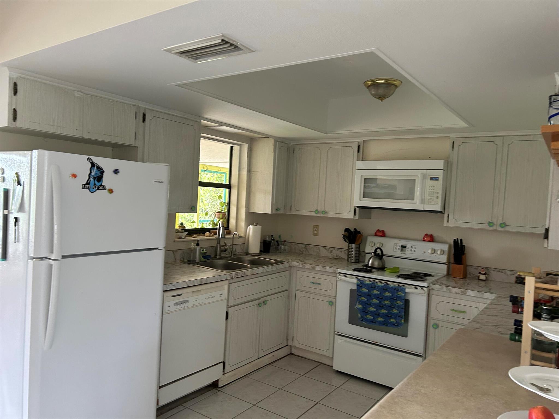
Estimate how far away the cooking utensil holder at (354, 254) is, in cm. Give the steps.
Edge pixels: (353, 244), (353, 263)
True size ≈ 18.7 cm
Apparent size = 263 - 244 = 19 px
Focal length ≈ 420 px
Depth = focal length × true size / apparent size = 420 × 18.7 / 19 = 413.4 cm
